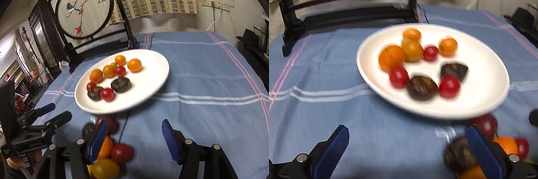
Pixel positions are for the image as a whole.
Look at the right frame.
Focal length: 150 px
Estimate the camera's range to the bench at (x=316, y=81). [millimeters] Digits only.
220
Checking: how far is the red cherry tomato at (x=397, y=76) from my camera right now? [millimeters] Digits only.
197
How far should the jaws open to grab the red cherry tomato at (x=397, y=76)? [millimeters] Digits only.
26
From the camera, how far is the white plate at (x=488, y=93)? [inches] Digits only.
8.3
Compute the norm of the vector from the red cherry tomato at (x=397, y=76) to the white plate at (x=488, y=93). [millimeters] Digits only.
140
